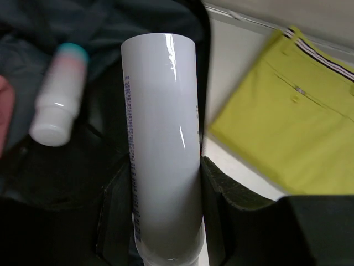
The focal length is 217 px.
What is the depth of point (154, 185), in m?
0.110
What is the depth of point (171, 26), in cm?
30.7
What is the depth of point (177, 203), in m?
0.111
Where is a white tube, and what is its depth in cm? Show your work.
Position in the image: (161, 139)
Endpoints: (129, 151), (200, 148)
Size in pixels = sqrt((200 - 129)**2 + (151 - 148)**2) = 71 px
True size ~ 3.9 cm
Distance from the camera = focal length * true size / size in pixels = 217 * 3.9 / 71 = 11.9 cm
